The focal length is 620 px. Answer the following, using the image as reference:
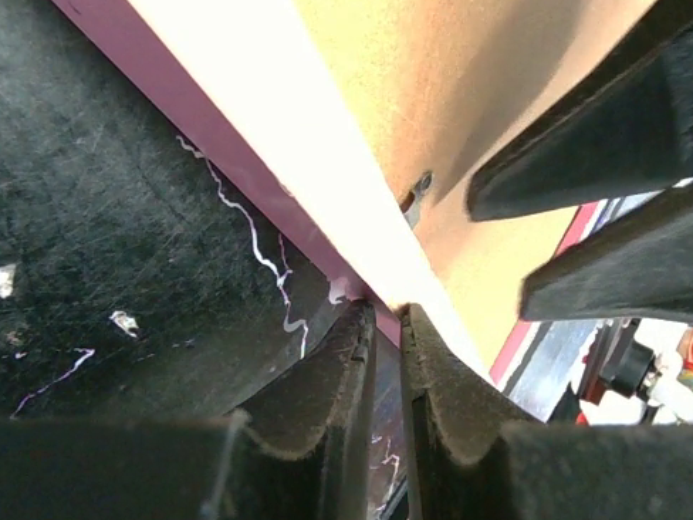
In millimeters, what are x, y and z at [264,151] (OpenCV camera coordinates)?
(-10, -14, 80)

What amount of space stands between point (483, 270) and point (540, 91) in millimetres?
65

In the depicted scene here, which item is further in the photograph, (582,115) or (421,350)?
(582,115)

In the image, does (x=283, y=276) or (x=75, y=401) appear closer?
(x=75, y=401)

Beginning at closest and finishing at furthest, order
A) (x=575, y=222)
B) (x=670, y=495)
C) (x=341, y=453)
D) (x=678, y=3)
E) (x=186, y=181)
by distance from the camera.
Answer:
1. (x=670, y=495)
2. (x=341, y=453)
3. (x=186, y=181)
4. (x=678, y=3)
5. (x=575, y=222)

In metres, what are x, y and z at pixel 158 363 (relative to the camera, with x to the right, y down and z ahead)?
(-0.034, 0.018, 0.114)

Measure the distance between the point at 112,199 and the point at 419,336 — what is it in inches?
2.32

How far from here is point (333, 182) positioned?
0.311ft

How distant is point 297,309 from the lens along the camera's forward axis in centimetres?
14.5

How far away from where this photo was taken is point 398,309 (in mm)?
138

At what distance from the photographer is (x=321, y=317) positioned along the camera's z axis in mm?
157

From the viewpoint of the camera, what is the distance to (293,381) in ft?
0.312

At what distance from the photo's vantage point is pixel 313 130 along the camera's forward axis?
85 millimetres

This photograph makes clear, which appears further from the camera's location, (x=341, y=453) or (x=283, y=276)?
(x=283, y=276)

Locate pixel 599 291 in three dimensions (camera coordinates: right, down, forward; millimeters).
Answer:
(53, 7, 125)

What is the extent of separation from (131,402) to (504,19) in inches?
4.65

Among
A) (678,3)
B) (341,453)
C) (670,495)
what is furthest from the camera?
(678,3)

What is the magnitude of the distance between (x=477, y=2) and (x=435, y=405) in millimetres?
92

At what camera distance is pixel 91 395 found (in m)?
0.104

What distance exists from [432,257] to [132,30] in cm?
12.2

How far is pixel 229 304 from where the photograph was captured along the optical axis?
0.403 ft

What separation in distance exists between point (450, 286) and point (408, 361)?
94 millimetres

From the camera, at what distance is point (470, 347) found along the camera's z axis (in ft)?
0.682
